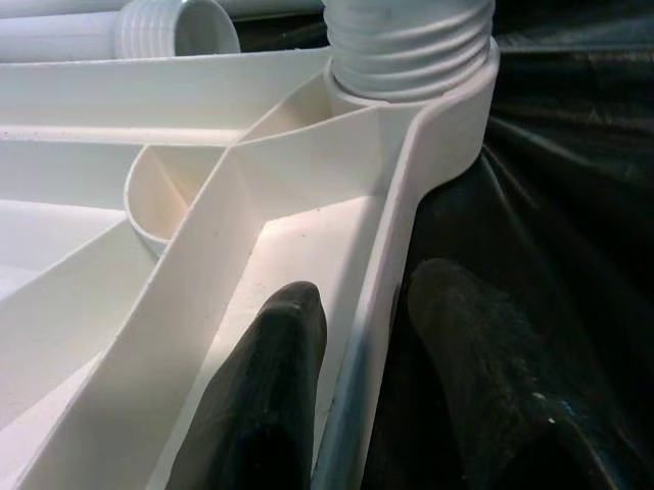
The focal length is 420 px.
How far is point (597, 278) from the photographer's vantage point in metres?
0.122

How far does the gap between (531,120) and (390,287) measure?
10.5cm

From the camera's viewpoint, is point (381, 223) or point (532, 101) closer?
point (381, 223)

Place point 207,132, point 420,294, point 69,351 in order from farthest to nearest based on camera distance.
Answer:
1. point 207,132
2. point 69,351
3. point 420,294

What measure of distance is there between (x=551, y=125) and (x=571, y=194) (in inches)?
1.39

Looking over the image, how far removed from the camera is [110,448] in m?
0.096

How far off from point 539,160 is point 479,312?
104 millimetres

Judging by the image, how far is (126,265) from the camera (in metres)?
0.138

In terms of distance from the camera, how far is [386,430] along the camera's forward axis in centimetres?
9.5

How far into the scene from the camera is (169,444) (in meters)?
0.107

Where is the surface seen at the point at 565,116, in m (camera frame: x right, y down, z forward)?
(0.092, -0.050, 0.162)

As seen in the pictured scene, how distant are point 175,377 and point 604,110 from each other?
180 mm

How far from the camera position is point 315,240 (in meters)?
0.140

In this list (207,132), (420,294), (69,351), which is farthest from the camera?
(207,132)

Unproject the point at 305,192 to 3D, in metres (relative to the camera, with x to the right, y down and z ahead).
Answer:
(-0.009, -0.018, 0.145)

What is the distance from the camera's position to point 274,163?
13.6 cm

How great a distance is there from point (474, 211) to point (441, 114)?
0.040 m

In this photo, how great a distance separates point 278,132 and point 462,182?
0.068 meters

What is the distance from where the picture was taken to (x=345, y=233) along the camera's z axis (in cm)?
13.8

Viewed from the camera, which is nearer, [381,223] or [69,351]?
[381,223]

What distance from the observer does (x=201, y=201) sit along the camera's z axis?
0.128 m

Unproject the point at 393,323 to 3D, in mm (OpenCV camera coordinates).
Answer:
(18, 23, 119)
